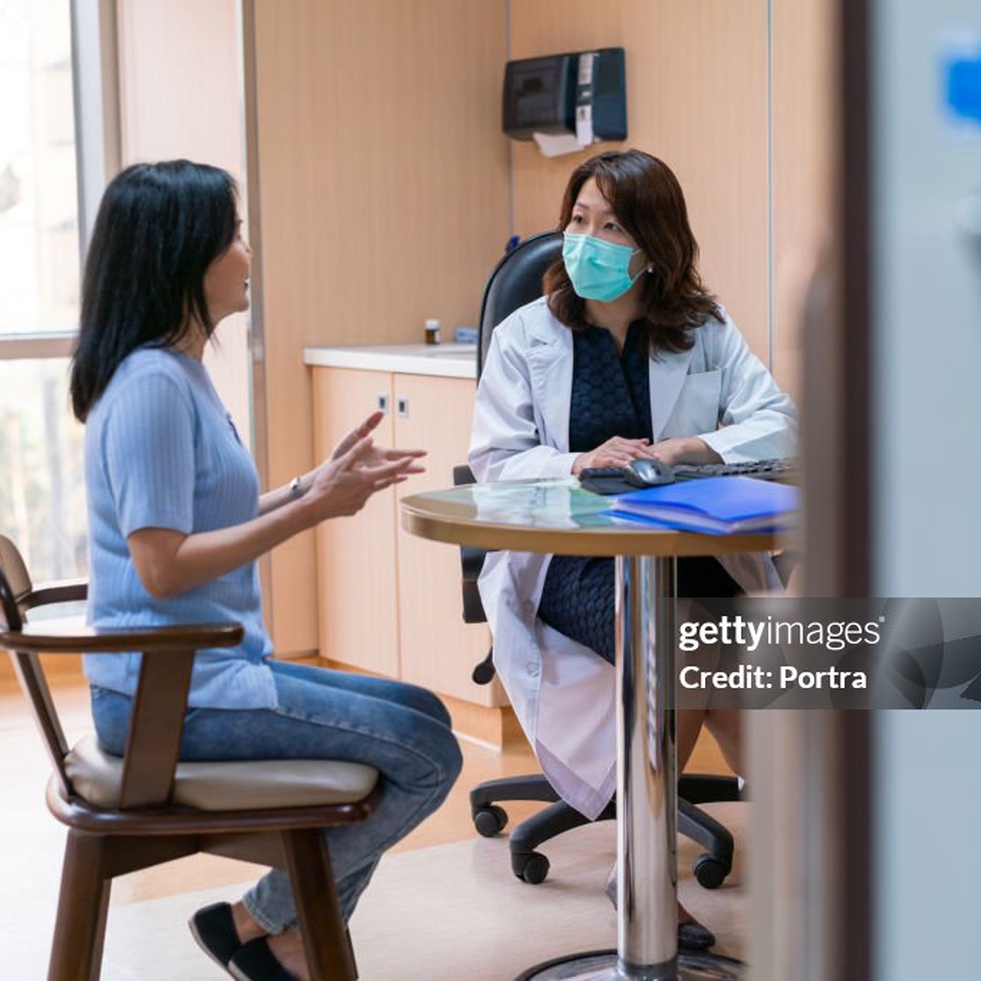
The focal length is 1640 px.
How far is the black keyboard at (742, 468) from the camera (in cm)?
216.7
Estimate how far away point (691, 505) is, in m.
1.899
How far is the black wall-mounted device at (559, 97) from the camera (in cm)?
405.9
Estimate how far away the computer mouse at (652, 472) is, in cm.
211.5
